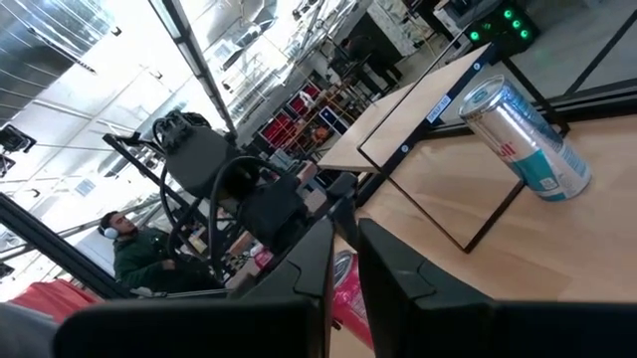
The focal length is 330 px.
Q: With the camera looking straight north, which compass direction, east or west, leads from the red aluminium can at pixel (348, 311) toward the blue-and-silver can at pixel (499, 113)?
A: East
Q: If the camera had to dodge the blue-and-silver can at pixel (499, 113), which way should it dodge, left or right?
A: Left
